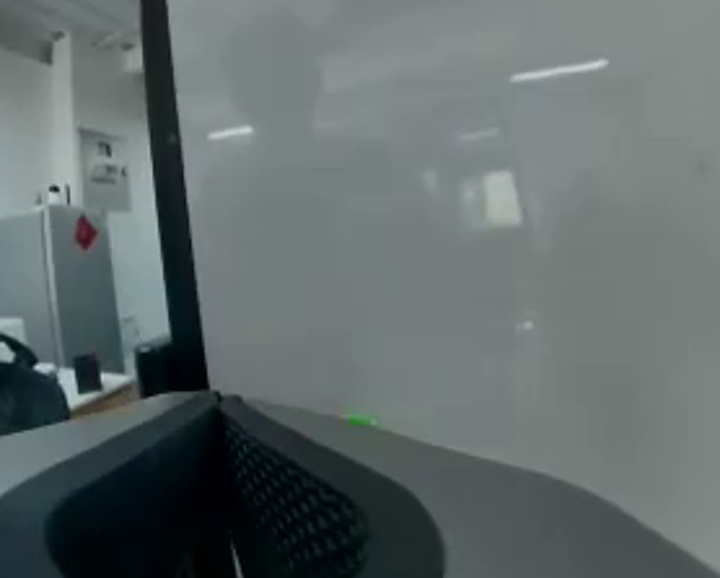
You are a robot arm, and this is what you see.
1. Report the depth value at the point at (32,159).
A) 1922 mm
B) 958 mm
A) 1922 mm
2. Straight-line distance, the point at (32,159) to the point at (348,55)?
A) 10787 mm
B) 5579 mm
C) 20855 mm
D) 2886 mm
D) 2886 mm
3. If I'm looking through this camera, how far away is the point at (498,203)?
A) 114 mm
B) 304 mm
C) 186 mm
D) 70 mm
C) 186 mm
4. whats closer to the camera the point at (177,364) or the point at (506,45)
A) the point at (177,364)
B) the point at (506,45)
B) the point at (506,45)
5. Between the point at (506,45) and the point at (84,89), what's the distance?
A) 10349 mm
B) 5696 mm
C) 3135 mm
C) 3135 mm
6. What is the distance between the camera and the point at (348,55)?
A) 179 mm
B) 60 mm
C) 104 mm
A) 179 mm
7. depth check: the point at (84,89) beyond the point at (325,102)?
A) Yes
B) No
A) Yes
